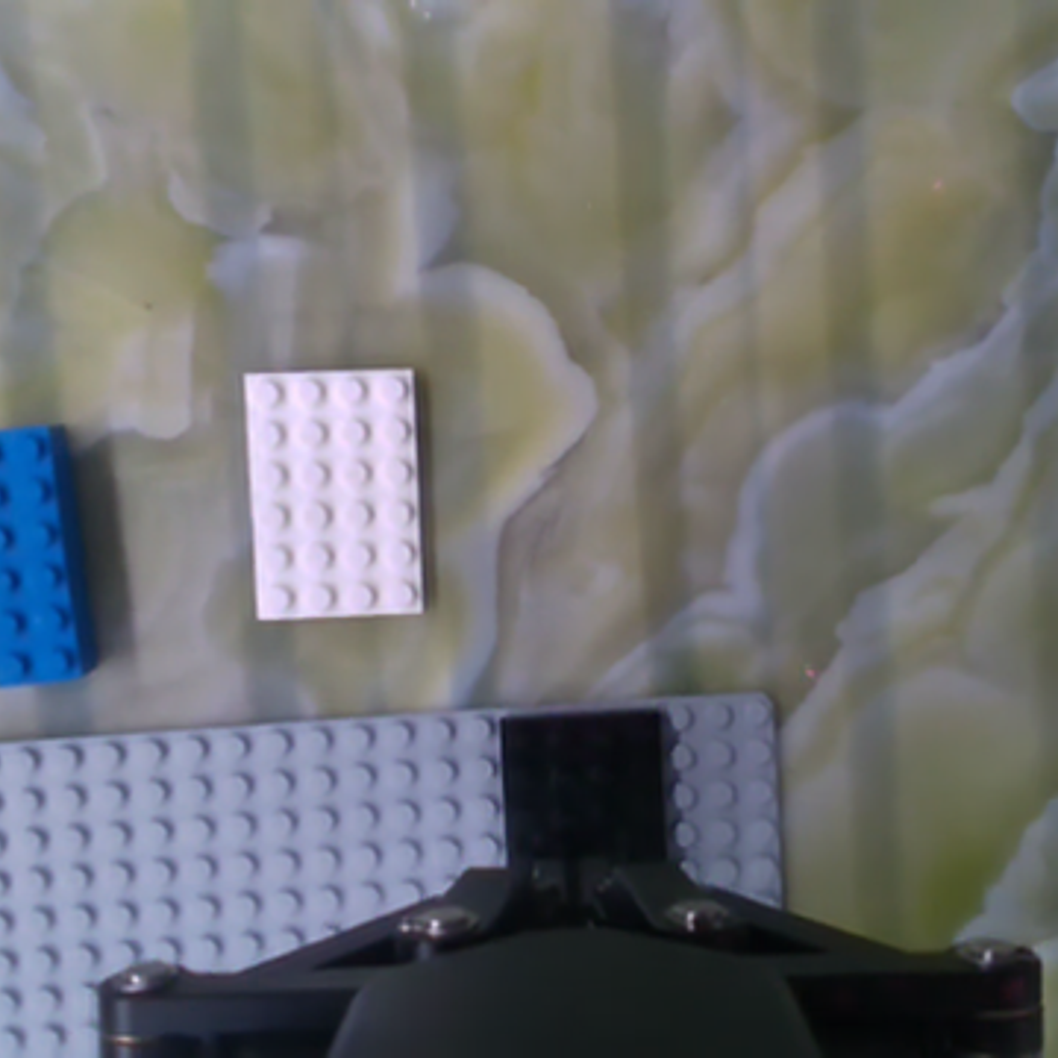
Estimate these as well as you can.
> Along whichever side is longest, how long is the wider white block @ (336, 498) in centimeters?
Roughly 4.7 cm.
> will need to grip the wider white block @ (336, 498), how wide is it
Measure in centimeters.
I'd put it at 3.3 cm.
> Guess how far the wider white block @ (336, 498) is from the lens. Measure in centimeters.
25.8 cm from the camera.
